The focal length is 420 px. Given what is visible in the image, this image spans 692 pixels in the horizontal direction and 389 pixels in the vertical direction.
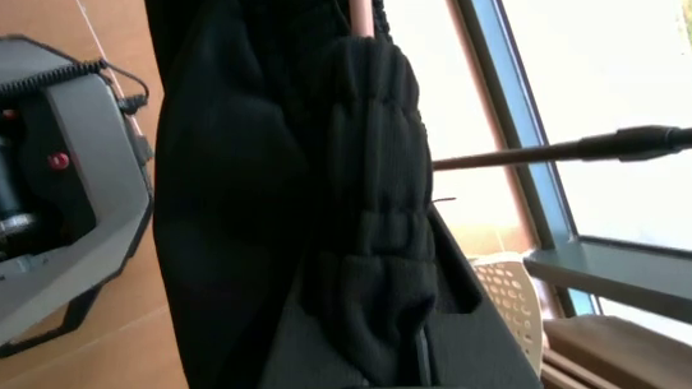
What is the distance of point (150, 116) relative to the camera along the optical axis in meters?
0.986

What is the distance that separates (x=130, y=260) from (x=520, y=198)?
1135mm

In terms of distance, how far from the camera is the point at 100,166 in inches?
29.43

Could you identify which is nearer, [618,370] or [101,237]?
[101,237]

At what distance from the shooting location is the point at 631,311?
116.7 cm

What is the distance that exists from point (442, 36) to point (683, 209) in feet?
2.449

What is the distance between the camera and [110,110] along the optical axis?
75.6 cm

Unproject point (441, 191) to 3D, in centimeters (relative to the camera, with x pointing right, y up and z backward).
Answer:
(28.0, 0.7, -122.0)

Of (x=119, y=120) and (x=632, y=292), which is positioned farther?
(x=632, y=292)

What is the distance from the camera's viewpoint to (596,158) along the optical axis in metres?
0.404

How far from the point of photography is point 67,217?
0.733 m

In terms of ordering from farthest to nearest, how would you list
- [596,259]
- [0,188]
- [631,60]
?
[596,259], [631,60], [0,188]

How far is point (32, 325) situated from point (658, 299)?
1.261 m

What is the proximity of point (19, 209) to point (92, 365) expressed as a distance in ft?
1.522

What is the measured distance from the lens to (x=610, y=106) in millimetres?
1024

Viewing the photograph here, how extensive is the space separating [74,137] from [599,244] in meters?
1.324

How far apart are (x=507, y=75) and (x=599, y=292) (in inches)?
25.42

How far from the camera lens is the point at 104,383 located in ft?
3.258

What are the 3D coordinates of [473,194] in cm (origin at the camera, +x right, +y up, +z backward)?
(38.3, 0.0, -124.7)

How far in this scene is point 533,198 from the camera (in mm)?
1282

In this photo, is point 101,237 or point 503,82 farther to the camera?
point 503,82

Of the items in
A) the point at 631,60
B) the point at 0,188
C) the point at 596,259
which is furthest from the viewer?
the point at 596,259

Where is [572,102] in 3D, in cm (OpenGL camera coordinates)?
(62.0, 25.2, -113.0)
